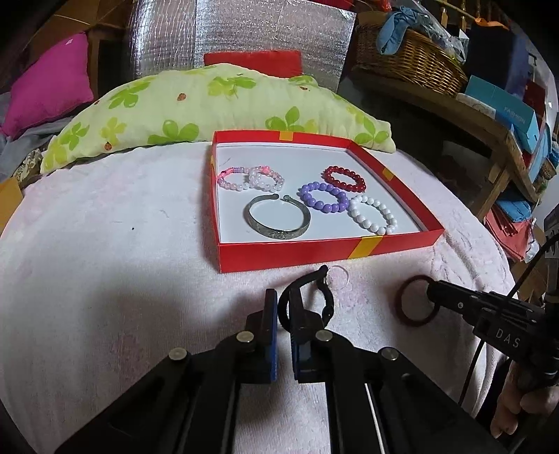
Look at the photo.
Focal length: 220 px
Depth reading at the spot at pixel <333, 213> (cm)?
Approximately 23.1 centimeters
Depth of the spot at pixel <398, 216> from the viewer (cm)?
Approximately 25.6 centimeters
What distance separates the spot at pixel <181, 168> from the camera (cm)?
Approximately 27.3 centimeters
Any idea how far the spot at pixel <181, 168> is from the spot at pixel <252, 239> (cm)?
Approximately 17.9 centimeters
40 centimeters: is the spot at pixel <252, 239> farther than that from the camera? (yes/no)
No
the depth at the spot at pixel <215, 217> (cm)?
Approximately 16.9 centimeters
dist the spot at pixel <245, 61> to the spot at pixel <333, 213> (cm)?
Approximately 82.3 centimeters
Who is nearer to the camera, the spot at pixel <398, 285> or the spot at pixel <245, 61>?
The spot at pixel <398, 285>
